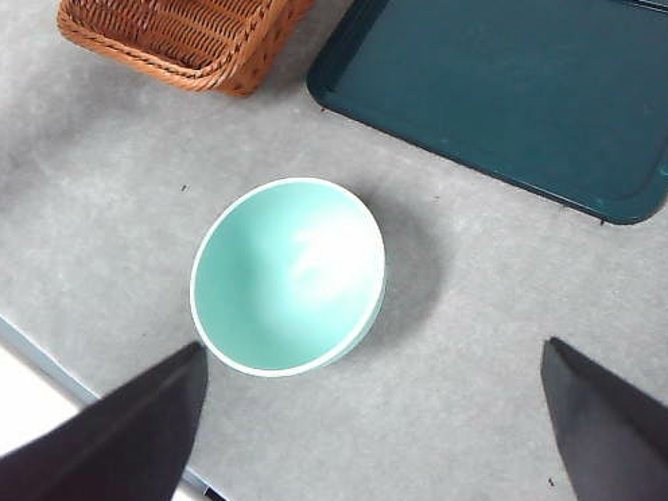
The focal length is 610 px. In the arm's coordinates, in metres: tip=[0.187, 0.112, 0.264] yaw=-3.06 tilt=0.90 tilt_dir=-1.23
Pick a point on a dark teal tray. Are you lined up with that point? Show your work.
Dark teal tray: at (525, 73)
Going straight down, the gripper lands at: (512, 470)
Offset right in the picture ≈ 0.035 m
Offset up in the picture ≈ 0.250 m
Picture right, in the arm's axes = (cos(yaw), sin(yaw)) = (cos(-3.06), sin(-3.06)) = (-0.997, -0.082)
Picture up, in the arm's axes = (-sin(yaw), cos(yaw)) = (0.082, -0.997)
Move = offset right × picture right + offset up × picture up = 0.035 × (-0.997, -0.082) + 0.250 × (0.082, -0.997) = (-0.014, -0.252) m
Target = tip + move = (0.187, 0.112) + (-0.014, -0.252) = (0.173, -0.140) m
Length of the move = √((-0.014)² + (-0.252)²) = 0.252 m
Lined up (within 0.02 m)? 0.252 ≥ 0.02, so no
